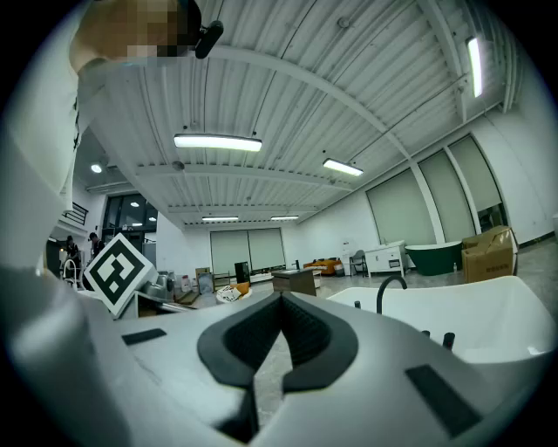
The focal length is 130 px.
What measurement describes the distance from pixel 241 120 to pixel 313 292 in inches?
114.00

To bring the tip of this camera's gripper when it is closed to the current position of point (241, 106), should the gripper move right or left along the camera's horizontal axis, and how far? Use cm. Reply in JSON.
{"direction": "left", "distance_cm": 50.2}

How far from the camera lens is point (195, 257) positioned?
4865 mm

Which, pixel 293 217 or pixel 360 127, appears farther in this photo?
pixel 293 217

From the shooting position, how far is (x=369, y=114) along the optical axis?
1404mm

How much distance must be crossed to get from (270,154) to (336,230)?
12.402 ft

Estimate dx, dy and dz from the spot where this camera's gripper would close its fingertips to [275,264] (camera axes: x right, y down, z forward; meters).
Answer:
(-0.209, 1.788, 5.783)

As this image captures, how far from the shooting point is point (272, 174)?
2734 millimetres

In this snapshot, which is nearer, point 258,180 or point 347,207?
point 258,180

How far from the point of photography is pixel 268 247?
19.674 ft

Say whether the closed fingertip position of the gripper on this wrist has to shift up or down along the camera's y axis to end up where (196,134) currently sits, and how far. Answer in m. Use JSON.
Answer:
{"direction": "up", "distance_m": 1.209}

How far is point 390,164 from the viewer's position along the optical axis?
8.908 ft

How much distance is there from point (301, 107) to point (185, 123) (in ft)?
5.398

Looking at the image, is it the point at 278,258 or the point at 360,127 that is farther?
the point at 278,258

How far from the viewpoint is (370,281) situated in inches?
108.93

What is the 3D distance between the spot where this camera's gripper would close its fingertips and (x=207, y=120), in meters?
2.233

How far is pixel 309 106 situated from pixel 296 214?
14.369 feet

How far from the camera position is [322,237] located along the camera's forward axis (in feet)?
18.160

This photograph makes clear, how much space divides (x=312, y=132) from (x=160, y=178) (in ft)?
10.505

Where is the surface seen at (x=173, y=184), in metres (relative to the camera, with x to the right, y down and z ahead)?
(-2.505, -0.936, 2.499)

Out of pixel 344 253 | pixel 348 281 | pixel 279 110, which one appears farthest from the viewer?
pixel 344 253

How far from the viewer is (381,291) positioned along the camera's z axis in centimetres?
44.4

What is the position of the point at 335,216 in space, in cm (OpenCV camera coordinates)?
(212.3, -30.7, 490.2)

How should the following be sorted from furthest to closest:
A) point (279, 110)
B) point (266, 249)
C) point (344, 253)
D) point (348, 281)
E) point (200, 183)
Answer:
point (266, 249) > point (344, 253) > point (348, 281) > point (200, 183) > point (279, 110)

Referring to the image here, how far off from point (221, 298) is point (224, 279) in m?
2.588

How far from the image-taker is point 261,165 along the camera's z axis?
258.7 cm

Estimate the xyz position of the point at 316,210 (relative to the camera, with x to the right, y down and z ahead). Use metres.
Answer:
(1.451, -0.574, 5.280)
